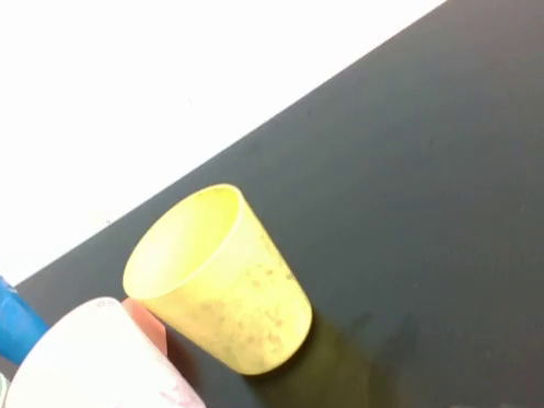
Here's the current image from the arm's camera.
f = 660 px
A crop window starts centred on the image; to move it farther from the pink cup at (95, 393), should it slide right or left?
Right
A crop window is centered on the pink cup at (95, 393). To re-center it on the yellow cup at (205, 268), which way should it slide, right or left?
Right
